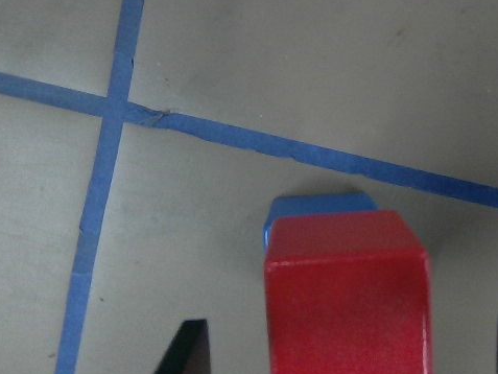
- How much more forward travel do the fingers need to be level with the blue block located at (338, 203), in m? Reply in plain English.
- The fingertips would draw level with the blue block located at (338, 203) after a forward move of 0.065 metres.
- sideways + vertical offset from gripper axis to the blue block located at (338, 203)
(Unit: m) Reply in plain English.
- Before approaching the blue block located at (338, 203), the arm must first move 0.001 metres left and 0.028 metres up.
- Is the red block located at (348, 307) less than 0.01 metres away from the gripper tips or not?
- no
